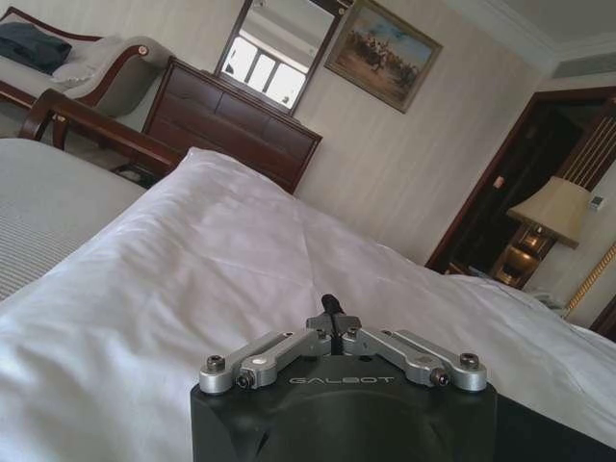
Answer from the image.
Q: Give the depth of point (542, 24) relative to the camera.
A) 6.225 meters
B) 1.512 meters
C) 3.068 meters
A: C) 3.068 meters
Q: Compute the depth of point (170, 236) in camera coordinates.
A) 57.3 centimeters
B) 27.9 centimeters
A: A) 57.3 centimeters
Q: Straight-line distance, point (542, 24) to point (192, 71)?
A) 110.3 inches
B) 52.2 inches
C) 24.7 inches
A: A) 110.3 inches
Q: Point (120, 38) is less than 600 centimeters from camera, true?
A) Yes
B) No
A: A) Yes
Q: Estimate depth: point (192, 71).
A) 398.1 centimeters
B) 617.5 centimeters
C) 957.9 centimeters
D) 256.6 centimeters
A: D) 256.6 centimeters
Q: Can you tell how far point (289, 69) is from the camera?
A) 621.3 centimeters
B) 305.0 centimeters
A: B) 305.0 centimeters
